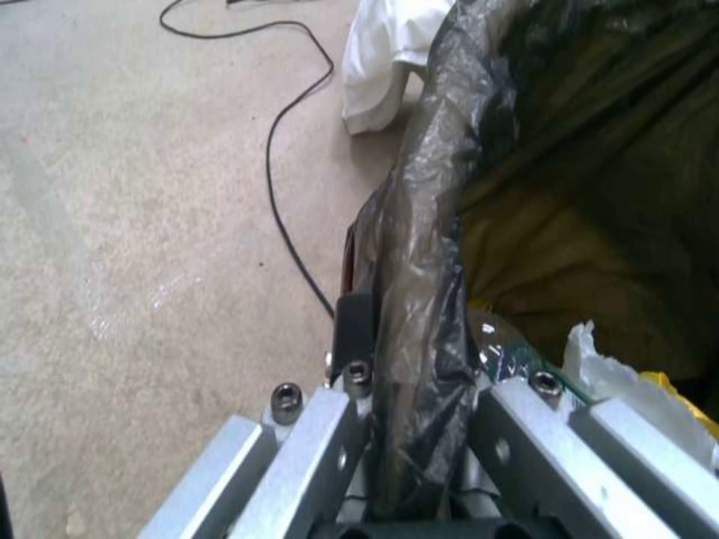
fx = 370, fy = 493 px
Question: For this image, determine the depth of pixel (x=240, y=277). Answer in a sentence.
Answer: The picture puts pixel (x=240, y=277) at a depth of 514 mm.

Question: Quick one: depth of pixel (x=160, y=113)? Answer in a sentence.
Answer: The depth of pixel (x=160, y=113) is 687 mm.

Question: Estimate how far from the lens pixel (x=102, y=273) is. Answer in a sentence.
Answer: From the look of it, pixel (x=102, y=273) is 492 mm from the camera.

